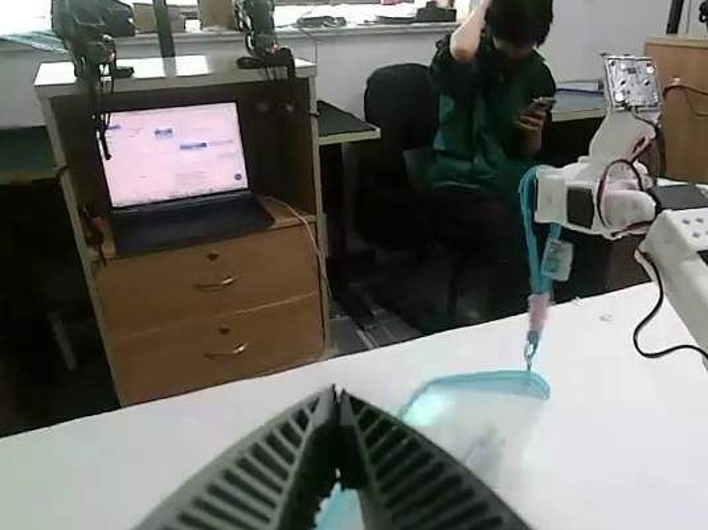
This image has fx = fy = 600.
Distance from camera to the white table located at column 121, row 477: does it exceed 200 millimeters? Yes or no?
Yes

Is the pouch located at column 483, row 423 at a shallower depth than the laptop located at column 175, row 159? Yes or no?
Yes

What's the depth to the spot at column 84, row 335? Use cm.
About 214.9 centimeters.

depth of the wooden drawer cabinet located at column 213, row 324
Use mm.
Around 1548 millimeters.

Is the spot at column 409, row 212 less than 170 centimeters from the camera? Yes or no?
No

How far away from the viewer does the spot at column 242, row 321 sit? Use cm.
Roughly 157.8 centimeters.

